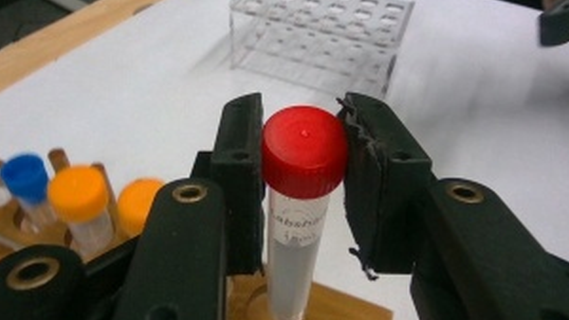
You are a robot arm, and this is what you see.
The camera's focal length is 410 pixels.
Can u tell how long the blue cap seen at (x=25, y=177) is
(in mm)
22 millimetres.
